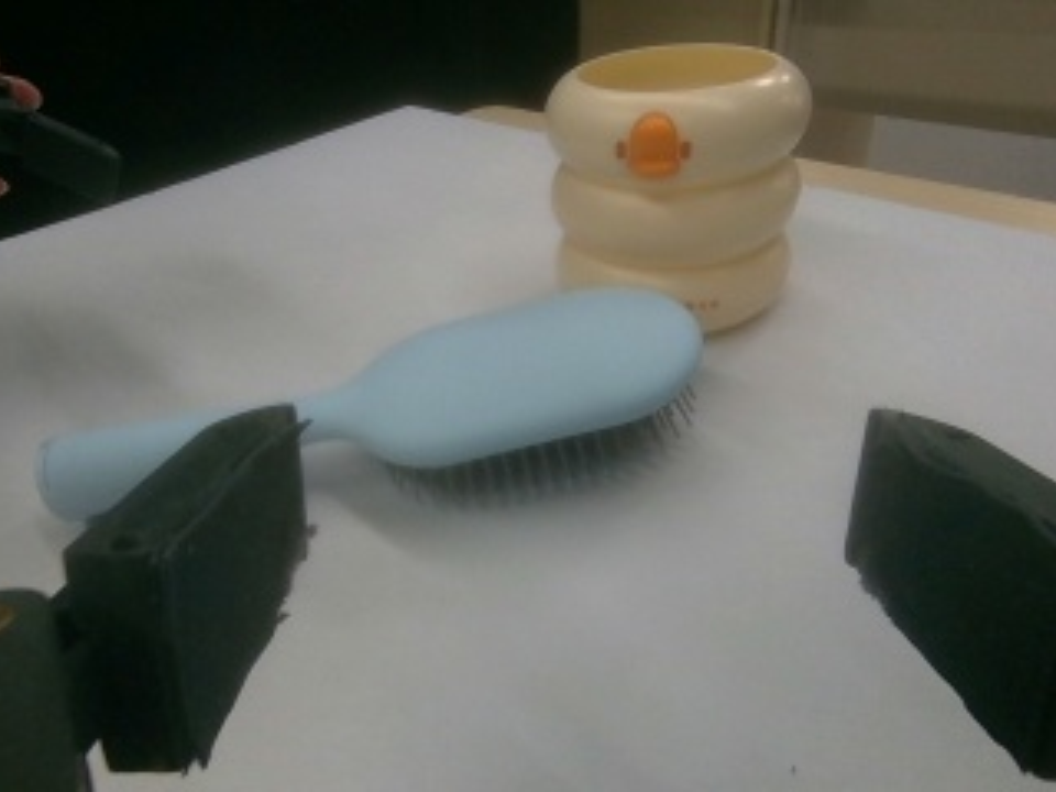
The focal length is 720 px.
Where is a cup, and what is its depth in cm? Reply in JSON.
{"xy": [674, 117], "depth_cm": 24.8}
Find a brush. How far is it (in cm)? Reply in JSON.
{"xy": [523, 394], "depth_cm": 22.1}
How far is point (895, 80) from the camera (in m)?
1.458
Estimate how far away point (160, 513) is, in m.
0.068
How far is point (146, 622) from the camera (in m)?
0.062
